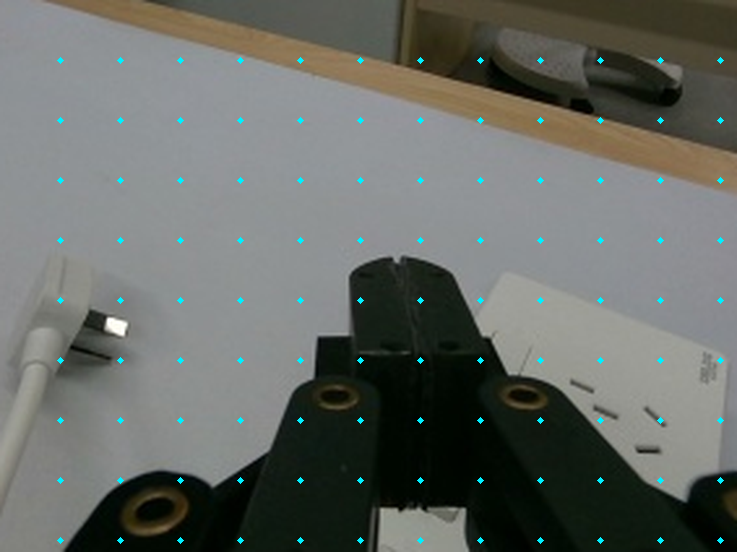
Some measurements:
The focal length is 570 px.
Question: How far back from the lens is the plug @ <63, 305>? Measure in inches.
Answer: 7.3

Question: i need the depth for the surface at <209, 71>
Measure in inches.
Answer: 15.8

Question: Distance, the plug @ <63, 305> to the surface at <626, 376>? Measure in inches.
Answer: 7.5

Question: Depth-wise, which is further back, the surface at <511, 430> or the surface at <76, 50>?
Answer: surface at <76, 50>

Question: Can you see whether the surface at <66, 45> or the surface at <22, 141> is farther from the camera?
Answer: surface at <66, 45>

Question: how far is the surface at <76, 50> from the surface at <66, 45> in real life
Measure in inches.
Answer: 0.5

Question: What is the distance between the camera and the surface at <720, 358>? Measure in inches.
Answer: 8.0

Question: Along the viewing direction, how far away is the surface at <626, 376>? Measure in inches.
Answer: 7.6

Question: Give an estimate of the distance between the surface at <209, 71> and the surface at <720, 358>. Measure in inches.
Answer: 14.1

